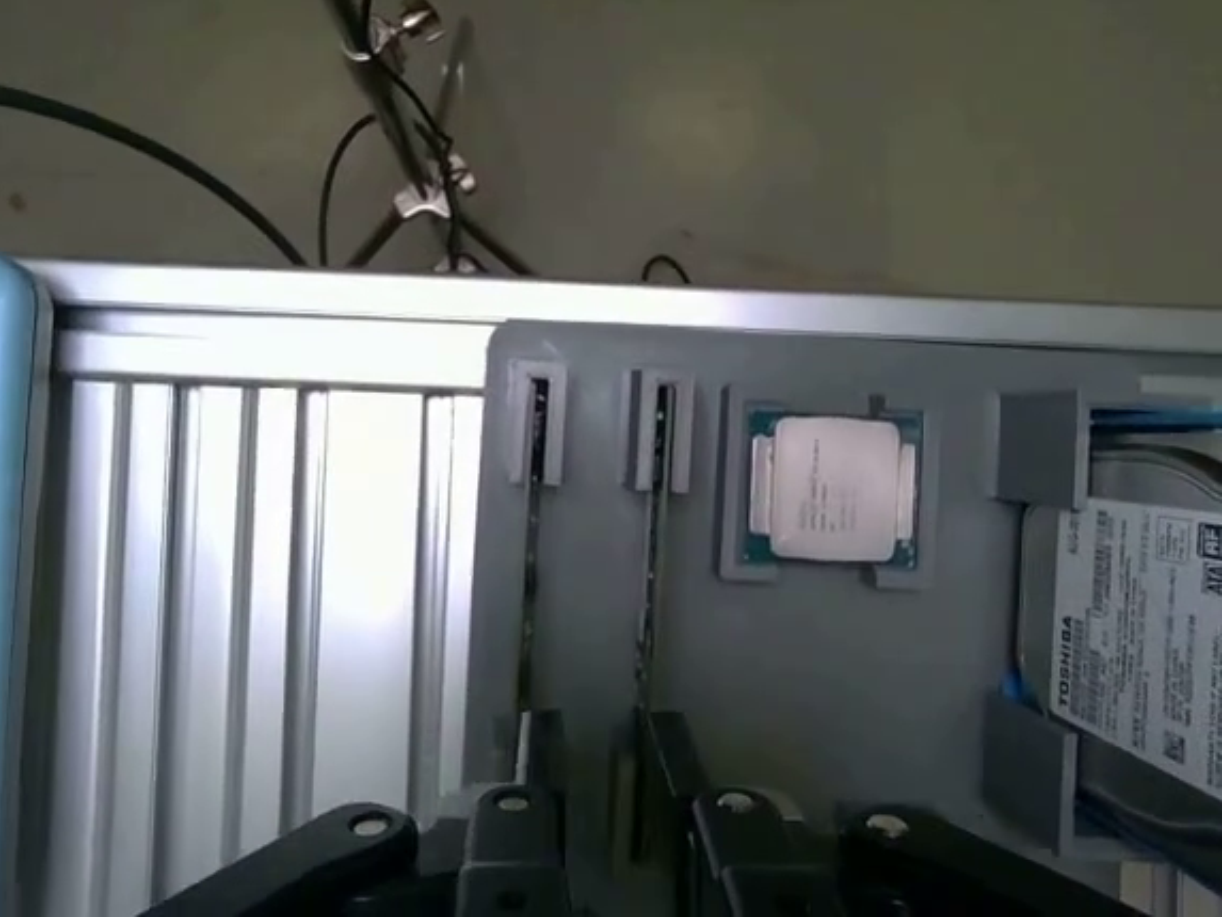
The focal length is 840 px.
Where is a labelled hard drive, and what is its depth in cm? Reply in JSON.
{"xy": [1137, 640], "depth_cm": 20.5}
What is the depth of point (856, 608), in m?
0.259
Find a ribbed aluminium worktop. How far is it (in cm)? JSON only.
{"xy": [286, 576], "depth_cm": 26.5}
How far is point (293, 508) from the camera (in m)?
0.266
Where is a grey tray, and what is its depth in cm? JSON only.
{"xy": [924, 749], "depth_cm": 25.9}
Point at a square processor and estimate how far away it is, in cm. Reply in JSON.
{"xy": [832, 493], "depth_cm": 24.7}
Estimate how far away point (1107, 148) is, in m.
1.153
